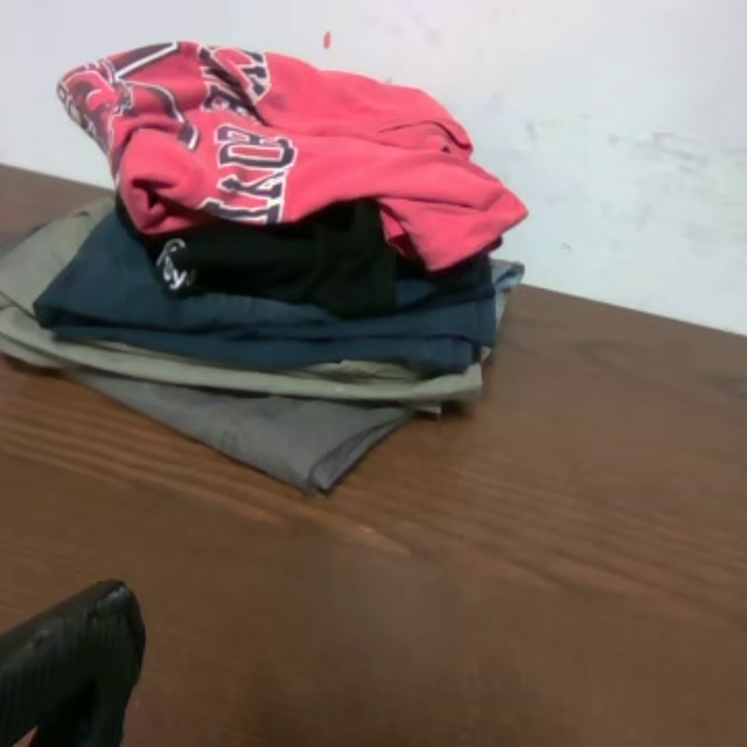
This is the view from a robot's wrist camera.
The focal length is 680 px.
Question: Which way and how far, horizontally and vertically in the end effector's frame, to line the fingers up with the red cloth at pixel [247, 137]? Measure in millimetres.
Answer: 117 millimetres to the left, 28 millimetres up

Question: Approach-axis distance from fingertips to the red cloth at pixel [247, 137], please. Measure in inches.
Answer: 12.2 inches

